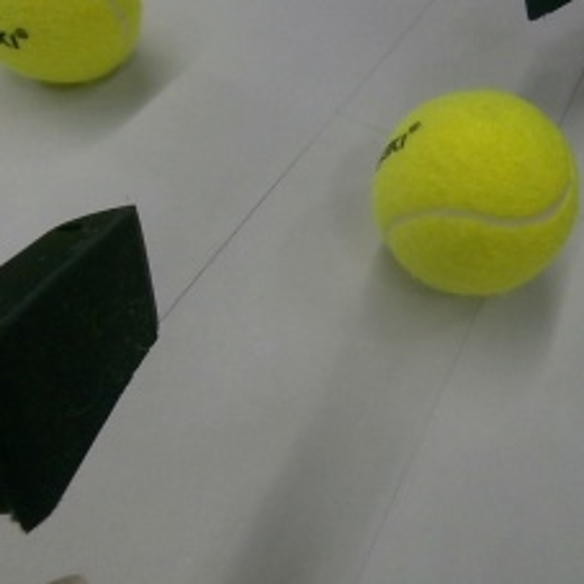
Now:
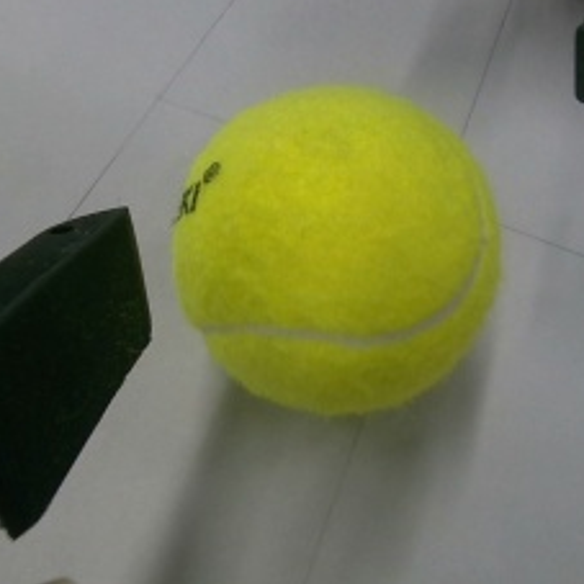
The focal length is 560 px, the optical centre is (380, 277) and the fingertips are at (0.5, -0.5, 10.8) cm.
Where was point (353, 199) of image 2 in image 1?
[501, 139]
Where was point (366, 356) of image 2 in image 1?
[500, 231]
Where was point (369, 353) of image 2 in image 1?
[501, 230]
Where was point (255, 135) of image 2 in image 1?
[443, 107]
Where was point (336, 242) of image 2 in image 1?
[490, 160]
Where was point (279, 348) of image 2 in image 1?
[449, 222]
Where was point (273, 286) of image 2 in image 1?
[452, 183]
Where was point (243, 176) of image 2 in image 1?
[437, 126]
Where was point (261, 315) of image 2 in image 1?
[442, 200]
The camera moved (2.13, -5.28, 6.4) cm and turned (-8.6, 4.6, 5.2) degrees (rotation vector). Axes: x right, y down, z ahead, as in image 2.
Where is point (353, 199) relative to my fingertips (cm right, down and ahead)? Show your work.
Match in image 1: (501, 139)
Lens distortion: small
Without the rotation = (501, 139) rotated by (8.6, -4.6, -5.2) degrees = (442, 39)
Shift in y = 39 - 199 = -160 px
Pixels from centre = 39 - 277 = -238 px
Depth = (focal length * move down - pixels from centre * move ahead) / shift = (560 * (-5.28) - (-238) * 6.4) / (-160) = (-2956.8 - (-1523.2)) / (-160) = -1433.6 / (-160) = 9.0 cm
Right of the camera = (x - centre x) * depth / focal length = (353 - 380) * 9.0 / 560 = -0.4 cm
Down from the camera = (y - centre y) * depth / focal length = (199 - 277) * 9.0 / 560 = -1.3 cm
From the fingertips = (right, down, depth) - fingertips = (-0.4, -1.3, 9.0) - (0.5, -0.5, 10.8) = (-0.9, -0.8, -1.8) cm
Between the fingers? maybe
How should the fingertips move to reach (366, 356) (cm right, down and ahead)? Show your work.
Match in image 1: (500, 231)
Lens distortion: small
Without the rotation = (500, 231) rotated by (8.6, -4.6, -5.2) degrees = (448, 137)
Shift in y = 137 - 356 = -219 px
Pixels from centre = 137 - 277 = -140 px
Depth = (focal length * move down - pixels from centre * move ahead) / shift = (560 * (-5.28) - (-140) * 6.4) / (-219) = (-2956.8 - (-896)) / (-219) = -2060.8 / (-219) = 9.4 cm
Right of the camera = (x - centre x) * depth / focal length = (366 - 380) * 9.4 / 560 = -0.2 cm
Down from the camera = (y - centre y) * depth / focal length = (356 - 277) * 9.4 / 560 = 1.3 cm
From the fingertips = (right, down, depth) - fingertips = (-0.2, 1.3, 9.4) - (0.5, -0.5, 10.8) = (-0.7, 1.8, -1.4) cm
Between the fingers? maybe
